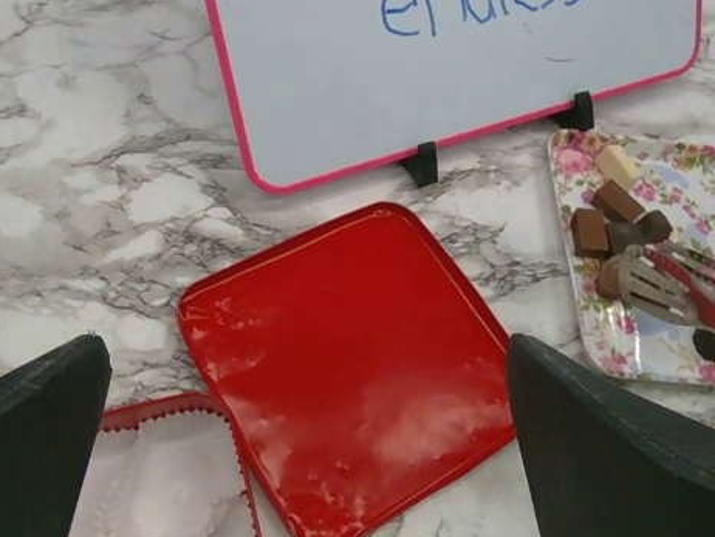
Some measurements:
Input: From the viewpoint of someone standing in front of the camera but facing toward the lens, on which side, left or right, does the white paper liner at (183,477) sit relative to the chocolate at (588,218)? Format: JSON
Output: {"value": "right"}
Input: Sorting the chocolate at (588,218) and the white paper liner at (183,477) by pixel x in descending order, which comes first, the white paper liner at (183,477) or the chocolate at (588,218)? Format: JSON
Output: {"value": "the chocolate"}
